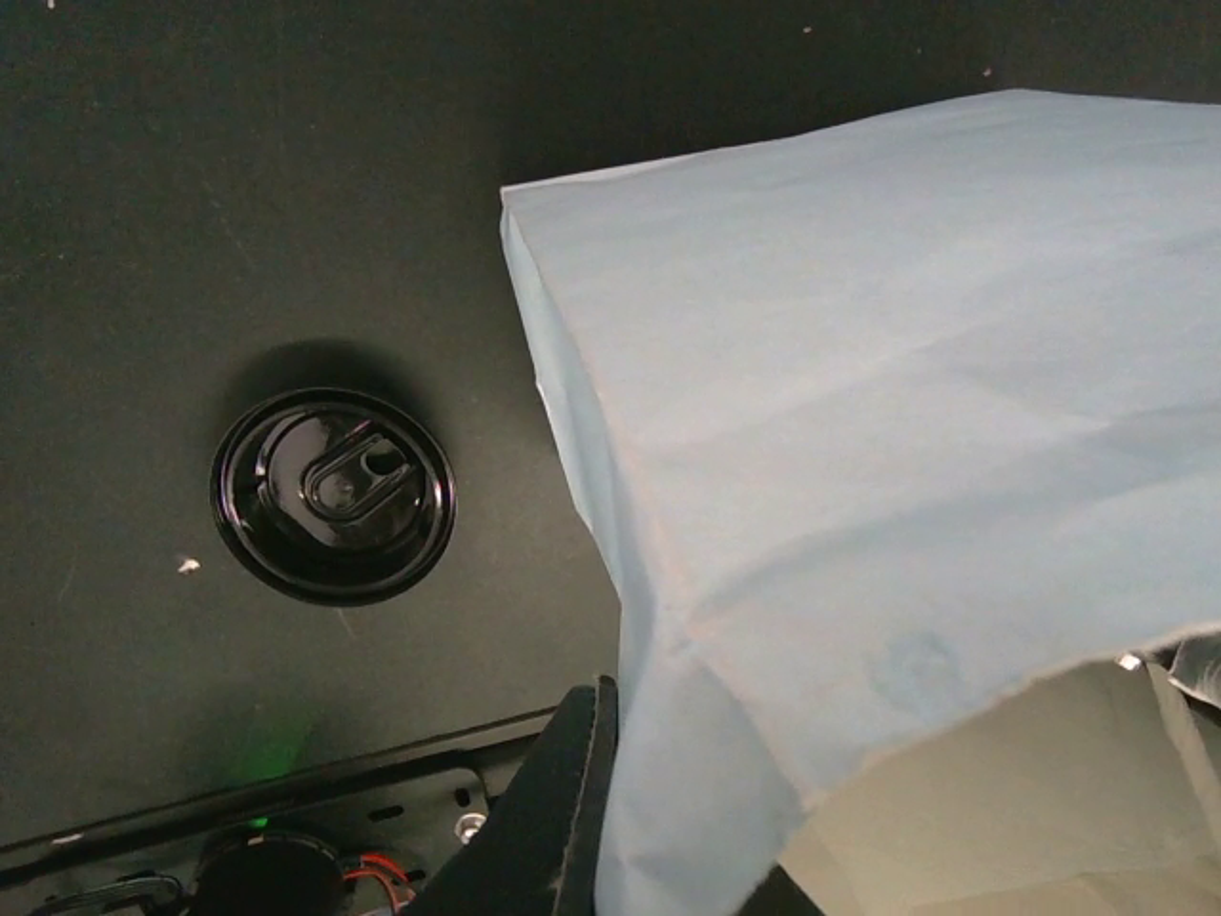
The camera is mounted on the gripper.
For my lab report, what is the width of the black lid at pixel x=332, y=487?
3.4 inches
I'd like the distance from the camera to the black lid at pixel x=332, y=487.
11.5 inches
